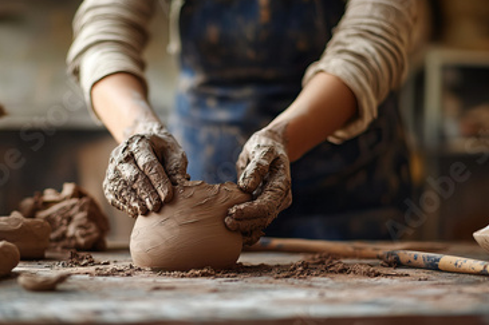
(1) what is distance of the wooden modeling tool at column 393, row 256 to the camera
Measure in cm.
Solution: 120 cm.
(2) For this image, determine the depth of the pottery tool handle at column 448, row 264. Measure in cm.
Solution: 113 cm.
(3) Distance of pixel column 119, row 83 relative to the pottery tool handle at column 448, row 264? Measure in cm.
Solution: 57 cm.
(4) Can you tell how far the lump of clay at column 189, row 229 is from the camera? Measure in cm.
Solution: 113 cm.
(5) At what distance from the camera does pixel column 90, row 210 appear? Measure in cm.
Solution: 139 cm.
